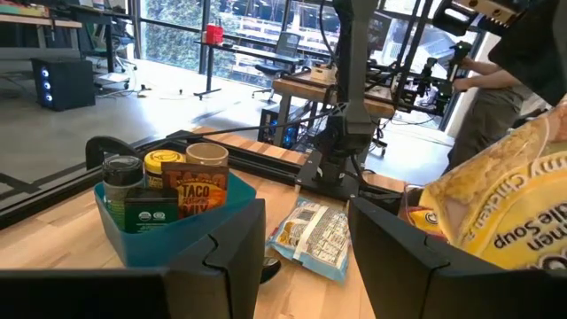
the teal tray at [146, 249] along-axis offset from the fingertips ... 16.8 centimetres
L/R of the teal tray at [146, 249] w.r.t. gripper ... Left
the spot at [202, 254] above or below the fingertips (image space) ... Below
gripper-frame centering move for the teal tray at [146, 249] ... 16.5 centimetres left; 14.4 centimetres down
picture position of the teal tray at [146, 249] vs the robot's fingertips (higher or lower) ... Lower
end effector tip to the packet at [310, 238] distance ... 29.4 centimetres
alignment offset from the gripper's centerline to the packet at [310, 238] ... 2.3 centimetres right; 17.5 centimetres down
